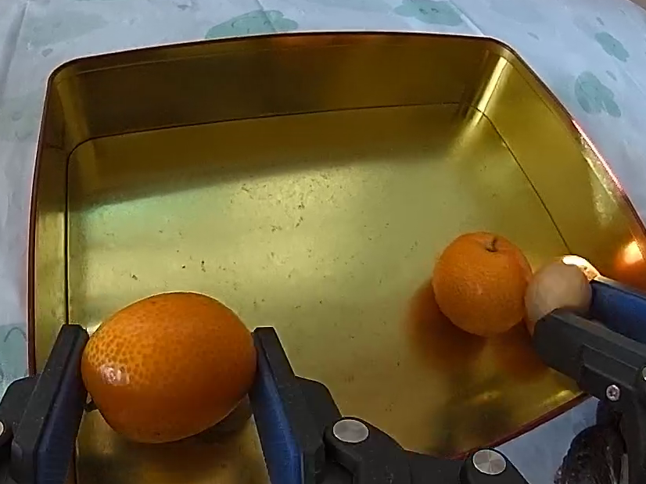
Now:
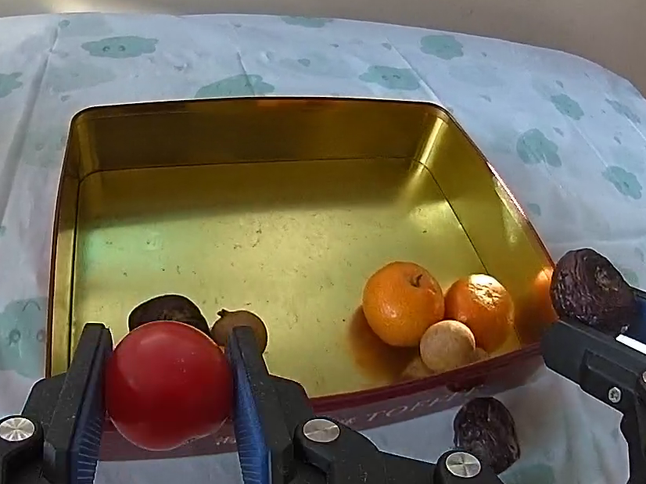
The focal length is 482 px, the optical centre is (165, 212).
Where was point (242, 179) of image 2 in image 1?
[273, 142]
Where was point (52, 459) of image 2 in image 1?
on the gripper
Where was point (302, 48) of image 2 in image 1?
out of view
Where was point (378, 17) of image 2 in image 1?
out of view
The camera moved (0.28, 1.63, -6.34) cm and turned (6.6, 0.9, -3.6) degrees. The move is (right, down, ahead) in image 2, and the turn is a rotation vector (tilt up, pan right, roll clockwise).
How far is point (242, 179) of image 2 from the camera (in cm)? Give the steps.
Same point in image 1: (273, 142)
Lens distortion: small
Corrected for the turn = (273, 142) rotated by (-6.6, -0.9, 3.6) degrees = (267, 205)
Shift in y = 205 − 179 = 26 px
Pixels from centre = 205 − 212 = -7 px
Depth = (focal length × move down − pixels from centre × move ahead) / shift = (482 × 1.63 − (-7) × (-6.34)) / 26 = (785.66 − 44.38) / 26 = 741.28 / 26 = 28.5 cm
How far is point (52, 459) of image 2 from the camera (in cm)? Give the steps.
Same point in image 1: it moves with the camera, so can't triangulate
Estimated depth ≈ 7.2 cm
